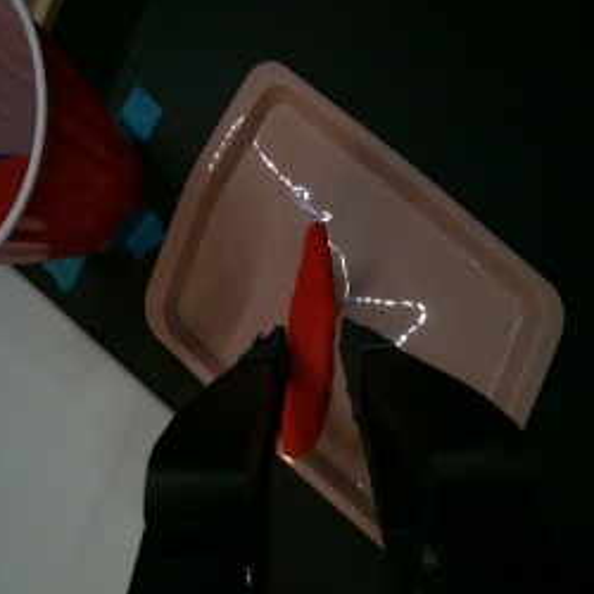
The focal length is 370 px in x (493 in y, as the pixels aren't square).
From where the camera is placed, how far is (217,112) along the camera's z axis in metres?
0.234

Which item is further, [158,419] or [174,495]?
[158,419]

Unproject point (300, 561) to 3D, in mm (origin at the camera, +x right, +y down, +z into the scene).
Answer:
(2, 116, 217)

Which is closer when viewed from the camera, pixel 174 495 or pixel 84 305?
pixel 174 495

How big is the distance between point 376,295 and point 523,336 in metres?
0.082

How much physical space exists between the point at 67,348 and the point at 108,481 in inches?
2.72

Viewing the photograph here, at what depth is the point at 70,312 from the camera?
24.2 centimetres

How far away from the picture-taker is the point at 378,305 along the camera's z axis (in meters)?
0.218

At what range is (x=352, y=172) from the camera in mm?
221

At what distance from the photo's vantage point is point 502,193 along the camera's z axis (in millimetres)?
211

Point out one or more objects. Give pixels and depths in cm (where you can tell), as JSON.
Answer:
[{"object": "red plastic cup", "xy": [53, 184]}, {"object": "white mat", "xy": [53, 445], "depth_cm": 23.8}, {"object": "excess dough", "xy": [307, 350]}, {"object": "pale salmon-pink squarish plate", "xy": [443, 291], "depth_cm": 21.3}]

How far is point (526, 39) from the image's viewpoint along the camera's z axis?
21.2cm

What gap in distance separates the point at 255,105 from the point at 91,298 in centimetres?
13.9

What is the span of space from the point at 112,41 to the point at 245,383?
232mm

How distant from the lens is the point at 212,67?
0.235 meters

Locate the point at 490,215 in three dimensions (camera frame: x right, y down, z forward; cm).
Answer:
(11.1, -3.5, 21.2)

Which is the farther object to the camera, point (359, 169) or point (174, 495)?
point (359, 169)

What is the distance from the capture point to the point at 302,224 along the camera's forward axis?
8.83 inches
